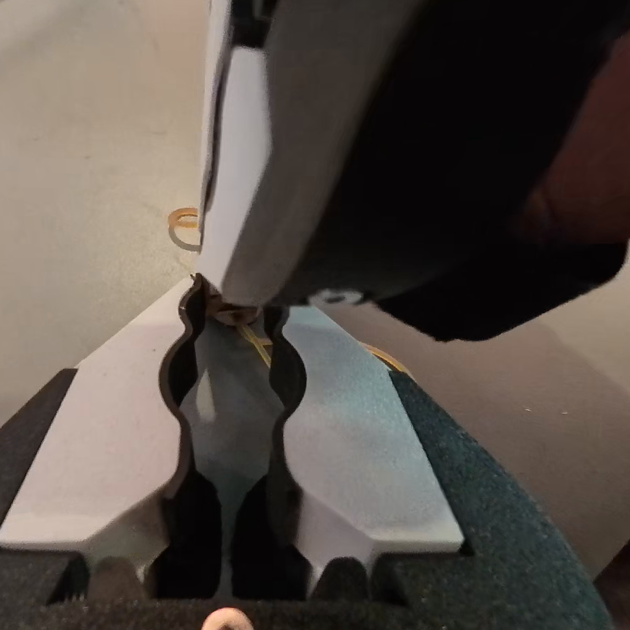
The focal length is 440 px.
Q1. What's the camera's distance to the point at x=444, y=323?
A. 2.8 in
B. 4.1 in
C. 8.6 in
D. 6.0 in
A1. A

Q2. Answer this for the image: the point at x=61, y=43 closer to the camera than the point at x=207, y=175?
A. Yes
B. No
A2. B

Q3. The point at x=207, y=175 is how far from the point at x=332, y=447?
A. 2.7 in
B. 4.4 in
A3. A

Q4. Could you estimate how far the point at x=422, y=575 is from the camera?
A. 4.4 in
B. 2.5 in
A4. B

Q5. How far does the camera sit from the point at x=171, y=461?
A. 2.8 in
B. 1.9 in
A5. A

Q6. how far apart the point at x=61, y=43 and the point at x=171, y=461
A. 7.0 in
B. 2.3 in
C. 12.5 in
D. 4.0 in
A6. A

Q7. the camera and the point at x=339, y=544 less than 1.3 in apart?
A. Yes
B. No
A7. B

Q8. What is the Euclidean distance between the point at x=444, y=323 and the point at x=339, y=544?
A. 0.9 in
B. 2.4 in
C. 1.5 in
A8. C

